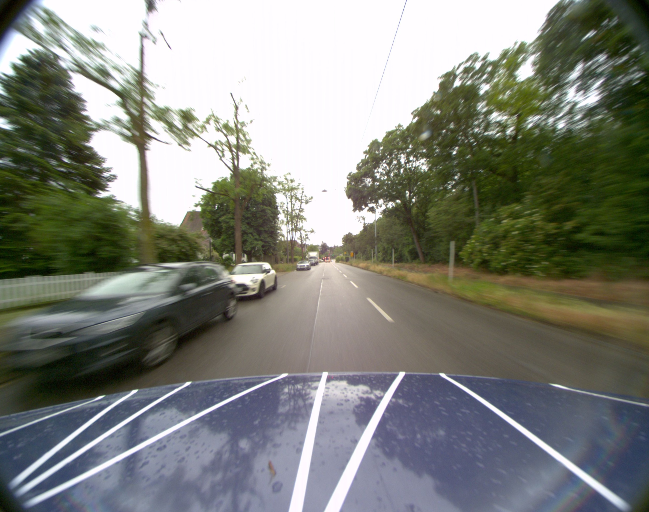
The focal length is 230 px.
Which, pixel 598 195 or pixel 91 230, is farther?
pixel 598 195

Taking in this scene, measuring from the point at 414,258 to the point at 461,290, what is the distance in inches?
1017

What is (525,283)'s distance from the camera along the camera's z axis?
36.7 ft

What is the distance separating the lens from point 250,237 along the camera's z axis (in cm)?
2978

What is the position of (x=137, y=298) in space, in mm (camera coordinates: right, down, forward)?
(-3947, 847, 4778)

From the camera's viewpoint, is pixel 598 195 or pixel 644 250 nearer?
pixel 644 250

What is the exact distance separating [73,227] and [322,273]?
18.2m

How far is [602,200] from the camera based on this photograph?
36.8ft

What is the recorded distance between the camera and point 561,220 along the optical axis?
1229 cm

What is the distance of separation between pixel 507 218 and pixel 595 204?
3476mm

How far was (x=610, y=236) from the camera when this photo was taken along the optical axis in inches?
357

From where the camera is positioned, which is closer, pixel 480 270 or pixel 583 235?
pixel 583 235

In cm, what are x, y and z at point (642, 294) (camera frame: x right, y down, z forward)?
(923, 104, 663)

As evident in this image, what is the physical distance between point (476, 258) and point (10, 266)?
29.0m

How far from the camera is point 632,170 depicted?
30.0ft

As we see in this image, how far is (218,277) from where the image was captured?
5819 mm

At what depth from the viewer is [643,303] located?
261 inches

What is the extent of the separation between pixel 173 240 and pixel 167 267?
1.68 metres

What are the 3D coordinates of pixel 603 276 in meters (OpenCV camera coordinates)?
(11.59, 0.77, 9.52)

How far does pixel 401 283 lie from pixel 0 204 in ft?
82.6

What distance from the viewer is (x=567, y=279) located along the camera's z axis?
11199mm

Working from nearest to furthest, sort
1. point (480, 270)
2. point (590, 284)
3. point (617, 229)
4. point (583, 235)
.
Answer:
point (617, 229) < point (590, 284) < point (583, 235) < point (480, 270)

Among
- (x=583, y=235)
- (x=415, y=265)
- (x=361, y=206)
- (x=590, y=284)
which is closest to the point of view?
(x=590, y=284)
